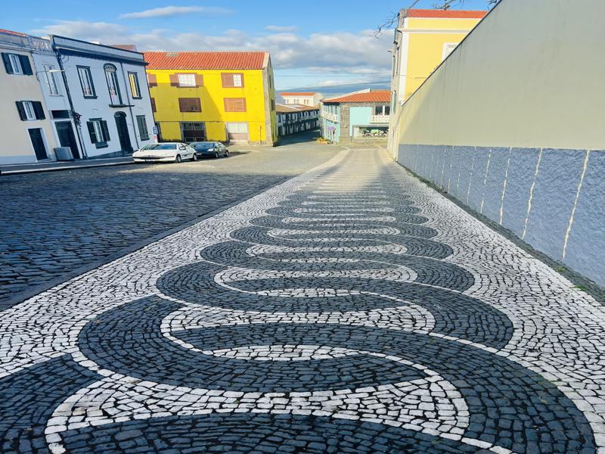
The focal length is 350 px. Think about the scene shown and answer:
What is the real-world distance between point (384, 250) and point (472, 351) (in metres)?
2.93

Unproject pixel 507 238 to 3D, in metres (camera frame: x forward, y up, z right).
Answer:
(6.30, -0.21, 3.70)

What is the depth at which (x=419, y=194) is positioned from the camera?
11.3 m

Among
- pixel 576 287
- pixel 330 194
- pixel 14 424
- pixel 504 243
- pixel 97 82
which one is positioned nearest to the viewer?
pixel 14 424

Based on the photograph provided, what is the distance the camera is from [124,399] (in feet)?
8.31

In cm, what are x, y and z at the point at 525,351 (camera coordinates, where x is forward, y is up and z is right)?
(302, -108, 193)

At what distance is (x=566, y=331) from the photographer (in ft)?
10.9

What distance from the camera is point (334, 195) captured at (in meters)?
11.3

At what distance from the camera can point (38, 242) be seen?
21.2ft

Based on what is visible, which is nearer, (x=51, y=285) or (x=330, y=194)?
(x=51, y=285)

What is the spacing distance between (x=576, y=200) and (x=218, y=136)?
149 ft

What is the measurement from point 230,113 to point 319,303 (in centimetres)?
4475

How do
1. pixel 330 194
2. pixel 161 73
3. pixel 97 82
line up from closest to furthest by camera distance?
1. pixel 330 194
2. pixel 97 82
3. pixel 161 73

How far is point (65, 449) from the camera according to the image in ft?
6.94

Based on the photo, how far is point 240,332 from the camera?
3406mm

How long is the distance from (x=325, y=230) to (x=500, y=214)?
11.6 feet

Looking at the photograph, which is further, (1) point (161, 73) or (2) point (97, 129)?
(1) point (161, 73)

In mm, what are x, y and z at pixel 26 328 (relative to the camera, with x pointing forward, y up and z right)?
(3568, -1039, -2824)

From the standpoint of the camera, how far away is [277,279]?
15.5 ft

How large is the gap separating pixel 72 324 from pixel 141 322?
714mm

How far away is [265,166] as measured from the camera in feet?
73.3

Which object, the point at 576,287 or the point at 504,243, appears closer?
the point at 576,287

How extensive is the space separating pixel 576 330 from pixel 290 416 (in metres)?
2.88
